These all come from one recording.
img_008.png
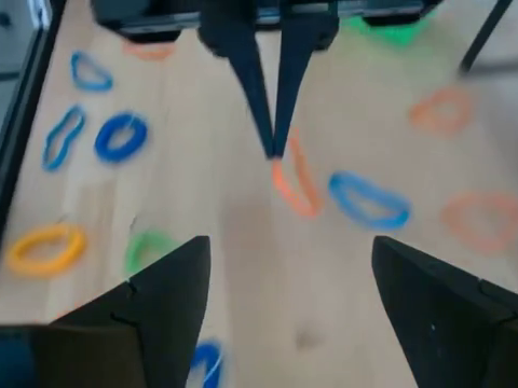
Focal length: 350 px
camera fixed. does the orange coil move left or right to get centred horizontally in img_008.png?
Left.
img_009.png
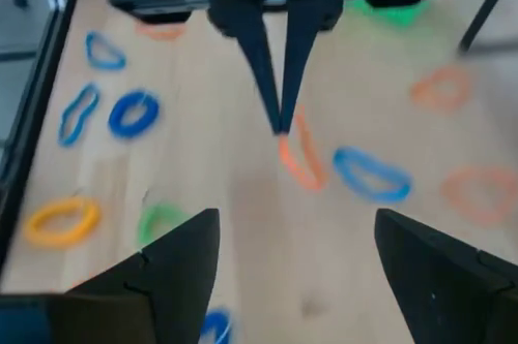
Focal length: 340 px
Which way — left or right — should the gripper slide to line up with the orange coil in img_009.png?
Right.
